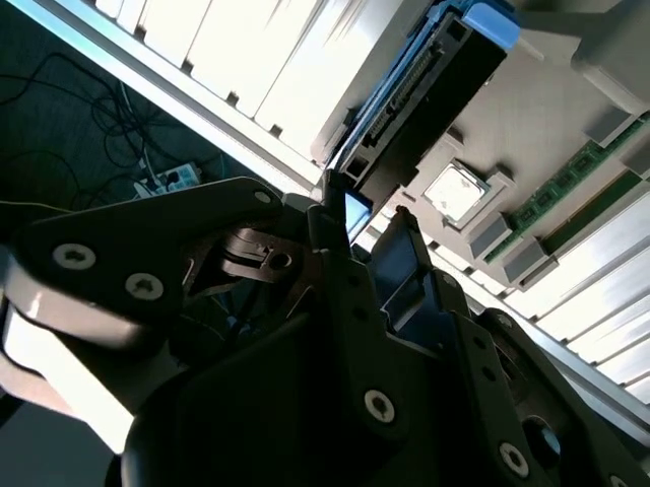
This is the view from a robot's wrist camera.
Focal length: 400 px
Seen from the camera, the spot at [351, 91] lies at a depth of 28.3 cm.
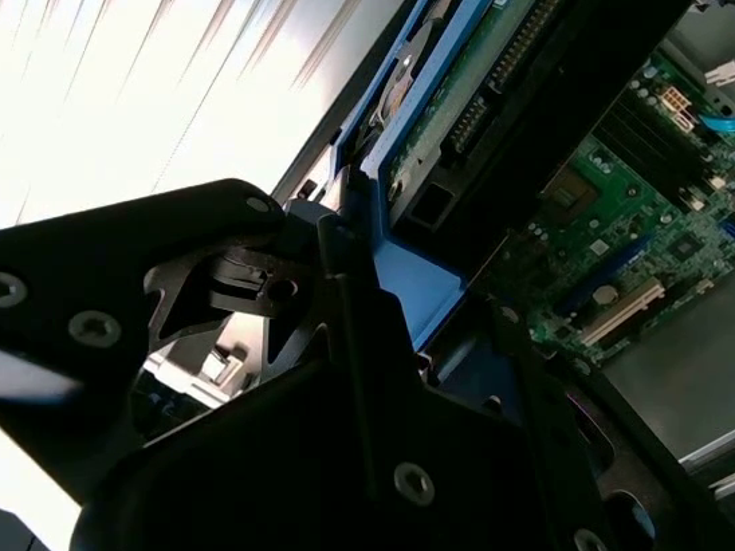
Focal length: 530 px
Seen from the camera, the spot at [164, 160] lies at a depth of 48.0 cm.
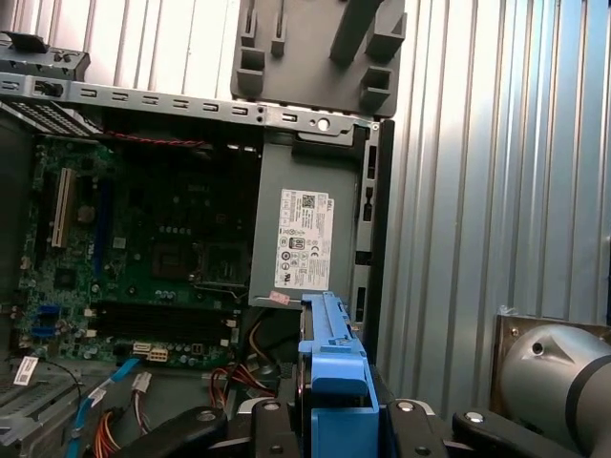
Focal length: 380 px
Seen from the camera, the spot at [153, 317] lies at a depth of 41.2 cm.
